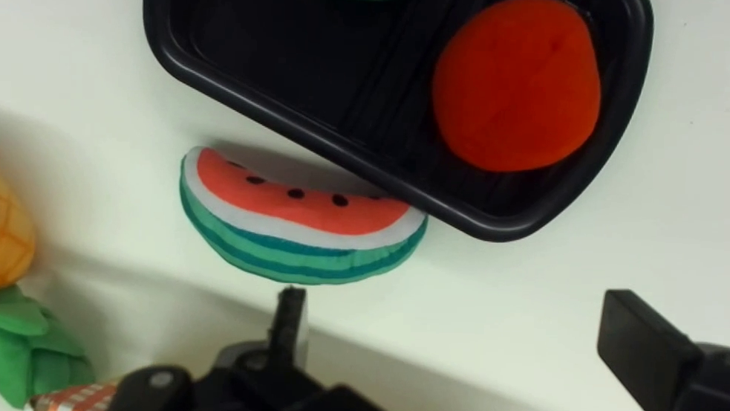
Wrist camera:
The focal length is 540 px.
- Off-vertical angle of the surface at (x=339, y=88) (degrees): 88°
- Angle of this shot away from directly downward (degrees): 4°
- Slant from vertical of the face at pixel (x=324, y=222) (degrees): 47°
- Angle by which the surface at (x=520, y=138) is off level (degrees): 37°
